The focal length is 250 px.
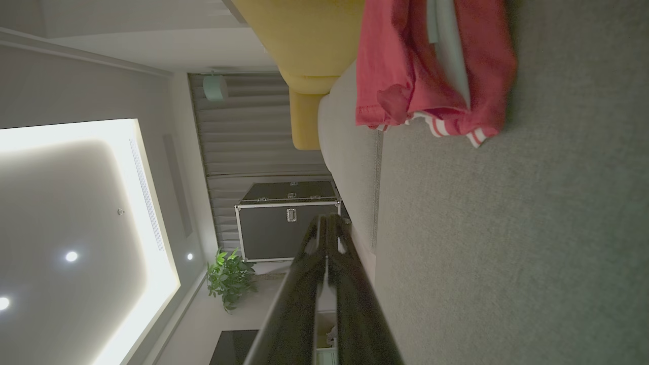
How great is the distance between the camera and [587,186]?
0.098m

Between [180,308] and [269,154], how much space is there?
95.14 inches

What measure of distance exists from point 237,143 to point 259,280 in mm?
1992

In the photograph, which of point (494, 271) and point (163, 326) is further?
point (163, 326)

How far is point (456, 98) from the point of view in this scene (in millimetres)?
139

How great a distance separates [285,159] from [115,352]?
278.7 centimetres

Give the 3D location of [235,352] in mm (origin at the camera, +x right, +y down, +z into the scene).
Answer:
(-947, 1583, 2609)

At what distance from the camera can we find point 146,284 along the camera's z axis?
8.659 ft

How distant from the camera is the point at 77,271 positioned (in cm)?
183.9

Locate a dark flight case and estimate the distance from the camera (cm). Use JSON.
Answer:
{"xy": [288, 221], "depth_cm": 281.2}

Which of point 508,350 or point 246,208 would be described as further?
point 246,208

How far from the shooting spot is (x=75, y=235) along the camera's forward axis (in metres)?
1.852

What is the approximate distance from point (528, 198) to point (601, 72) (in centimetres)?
6.0

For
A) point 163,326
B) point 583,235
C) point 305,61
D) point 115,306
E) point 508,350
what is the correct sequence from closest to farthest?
1. point 583,235
2. point 508,350
3. point 305,61
4. point 115,306
5. point 163,326

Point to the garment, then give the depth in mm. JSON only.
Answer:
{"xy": [431, 65], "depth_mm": 147}

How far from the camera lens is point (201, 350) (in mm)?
2715

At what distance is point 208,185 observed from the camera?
3778 millimetres

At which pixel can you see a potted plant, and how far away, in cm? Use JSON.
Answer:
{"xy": [228, 276], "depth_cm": 326.6}

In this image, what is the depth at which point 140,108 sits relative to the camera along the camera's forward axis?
2.712 m

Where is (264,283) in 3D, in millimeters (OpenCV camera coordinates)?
(-915, 1227, 3795)
